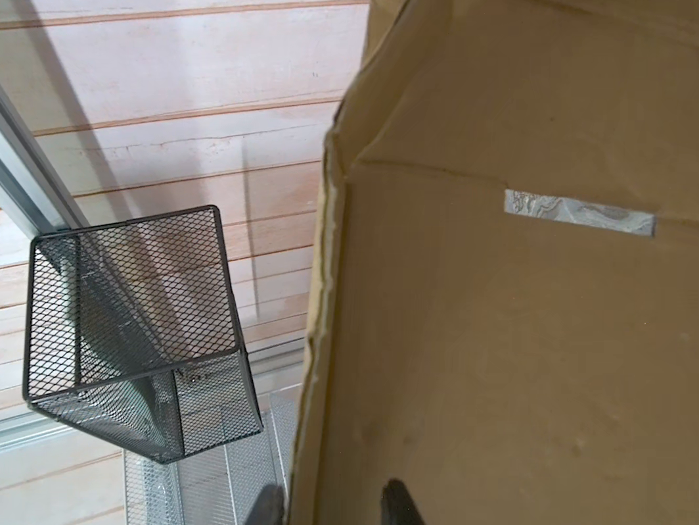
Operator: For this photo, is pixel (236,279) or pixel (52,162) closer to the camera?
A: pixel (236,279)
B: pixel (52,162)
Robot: B: pixel (52,162)
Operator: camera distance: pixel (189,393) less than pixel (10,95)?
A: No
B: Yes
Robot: A: No
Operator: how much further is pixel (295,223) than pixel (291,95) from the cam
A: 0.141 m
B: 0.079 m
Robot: A: 0.141 m
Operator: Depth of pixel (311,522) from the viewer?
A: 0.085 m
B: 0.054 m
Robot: A: 0.085 m
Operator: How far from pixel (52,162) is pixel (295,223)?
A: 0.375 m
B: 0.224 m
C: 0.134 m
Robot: B: 0.224 m
